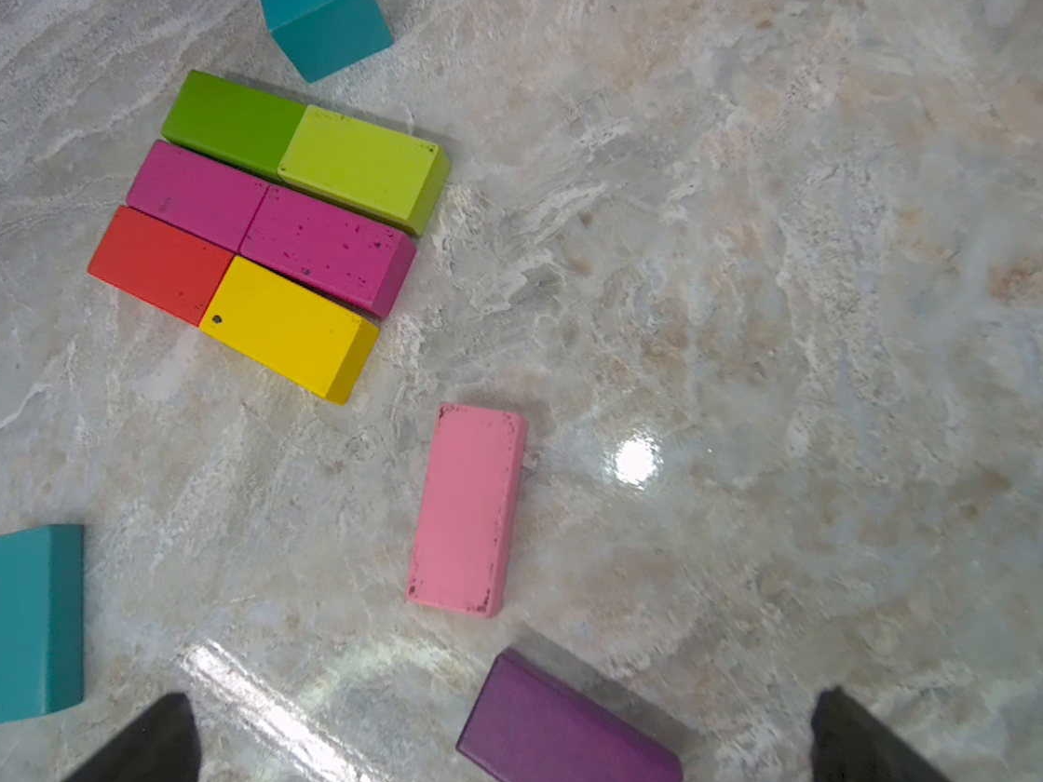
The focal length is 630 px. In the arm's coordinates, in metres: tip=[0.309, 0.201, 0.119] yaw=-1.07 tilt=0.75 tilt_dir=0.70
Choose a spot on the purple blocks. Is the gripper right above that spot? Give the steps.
Purple blocks: at (567, 758)
Spot straight below the gripper: (580, 637)
Gap right in the picture ≈ -0.002 m
Gap up in the picture ≈ -0.029 m
Picture right, in the arm's axes = (cos(yaw), sin(yaw)) = (cos(-1.07), sin(-1.07)) = (0.480, -0.877)
Picture up, in the arm's axes = (-sin(yaw), cos(yaw)) = (0.877, 0.480)
Move = gap right · picture right + gap up · picture up = -0.002 · (0.480, -0.877) + (-0.029) · (0.877, 0.480) = (-0.026, -0.012) m
Target = tip + move = (0.309, 0.201) + (-0.026, -0.012) = (0.283, 0.189) m
Length of the move = √((-0.026)² + (-0.012)²) = 0.029 m
Lined up (within 0.02 m)? 0.029 ≥ 0.02, so no
